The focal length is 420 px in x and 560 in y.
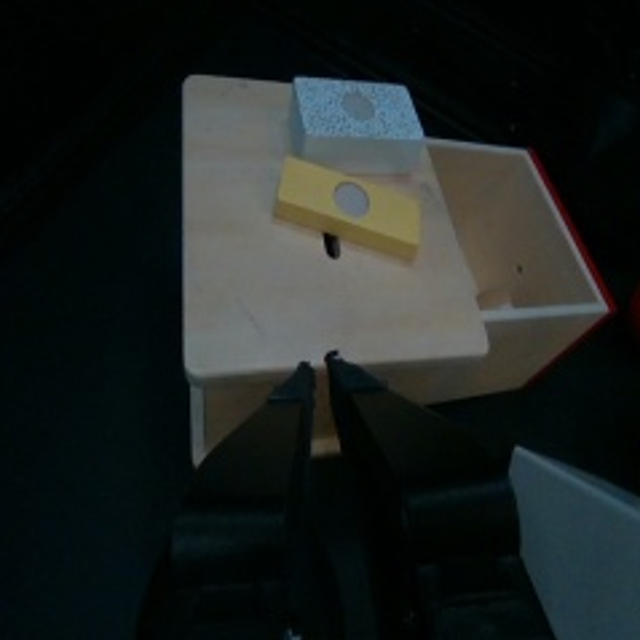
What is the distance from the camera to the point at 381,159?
0.23 m

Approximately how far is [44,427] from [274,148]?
179mm

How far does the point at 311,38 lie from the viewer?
0.45m

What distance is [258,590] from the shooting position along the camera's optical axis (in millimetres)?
70

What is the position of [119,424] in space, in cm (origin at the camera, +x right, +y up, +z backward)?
(-12.1, -4.7, -25.0)

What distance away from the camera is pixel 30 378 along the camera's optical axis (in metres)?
0.25

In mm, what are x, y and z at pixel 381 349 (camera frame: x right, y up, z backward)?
(28, -10, -191)

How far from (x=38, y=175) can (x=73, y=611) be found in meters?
0.22

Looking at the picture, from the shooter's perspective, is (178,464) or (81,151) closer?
(178,464)

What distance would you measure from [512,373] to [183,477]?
22.8cm

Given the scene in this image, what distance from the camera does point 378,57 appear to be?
1.530ft

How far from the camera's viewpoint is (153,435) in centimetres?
25.2

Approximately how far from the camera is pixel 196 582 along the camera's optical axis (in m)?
0.07

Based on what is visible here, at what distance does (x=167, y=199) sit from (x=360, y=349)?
208mm

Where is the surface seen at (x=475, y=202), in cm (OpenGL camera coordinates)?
(12.2, 7.0, -33.0)

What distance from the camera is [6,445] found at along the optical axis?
232mm

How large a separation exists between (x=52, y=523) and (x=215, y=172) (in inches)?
6.54

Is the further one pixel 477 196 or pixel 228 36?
pixel 228 36

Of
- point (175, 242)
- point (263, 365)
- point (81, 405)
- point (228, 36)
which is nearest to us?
point (263, 365)

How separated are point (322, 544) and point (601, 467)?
21.9 centimetres

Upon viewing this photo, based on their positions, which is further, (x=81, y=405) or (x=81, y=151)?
(x=81, y=151)

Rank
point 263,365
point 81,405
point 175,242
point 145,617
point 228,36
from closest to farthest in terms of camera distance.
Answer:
point 263,365
point 145,617
point 81,405
point 175,242
point 228,36

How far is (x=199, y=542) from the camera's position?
2.73 inches
